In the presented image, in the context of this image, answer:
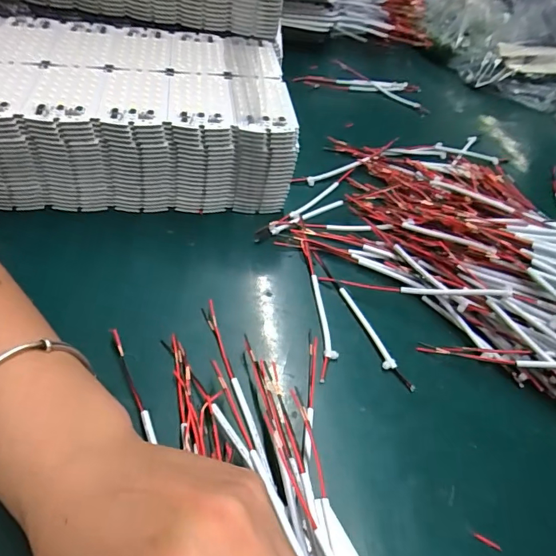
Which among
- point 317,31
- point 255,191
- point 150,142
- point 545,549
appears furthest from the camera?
point 317,31

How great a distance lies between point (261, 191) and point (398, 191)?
12.9 centimetres

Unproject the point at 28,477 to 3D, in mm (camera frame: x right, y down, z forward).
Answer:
(-99, 79, 175)

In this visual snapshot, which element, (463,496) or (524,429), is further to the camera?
(524,429)

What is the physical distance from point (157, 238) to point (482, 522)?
30.1cm

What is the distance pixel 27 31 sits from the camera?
1.326ft

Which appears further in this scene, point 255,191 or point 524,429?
point 255,191

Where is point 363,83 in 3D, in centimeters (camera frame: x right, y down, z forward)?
(11.5, -26.3, 59.7)

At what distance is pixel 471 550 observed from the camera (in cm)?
23.3

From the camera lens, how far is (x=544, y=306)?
0.300m

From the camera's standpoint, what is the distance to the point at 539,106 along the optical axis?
0.587 m

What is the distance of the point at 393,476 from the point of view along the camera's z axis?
25.3 centimetres

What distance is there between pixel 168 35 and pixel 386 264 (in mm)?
306

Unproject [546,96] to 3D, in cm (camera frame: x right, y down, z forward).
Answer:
(35.7, -24.1, 58.8)

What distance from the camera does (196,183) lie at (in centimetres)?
37.5

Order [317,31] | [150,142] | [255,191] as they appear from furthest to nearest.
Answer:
[317,31]
[255,191]
[150,142]

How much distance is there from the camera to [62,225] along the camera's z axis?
37.5 cm

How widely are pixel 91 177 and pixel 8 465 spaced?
23.5 centimetres

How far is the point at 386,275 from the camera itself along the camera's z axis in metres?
0.357

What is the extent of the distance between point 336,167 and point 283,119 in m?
0.122

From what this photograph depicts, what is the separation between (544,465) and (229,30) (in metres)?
0.460

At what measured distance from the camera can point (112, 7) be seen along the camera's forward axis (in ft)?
1.453

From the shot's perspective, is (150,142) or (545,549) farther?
(150,142)
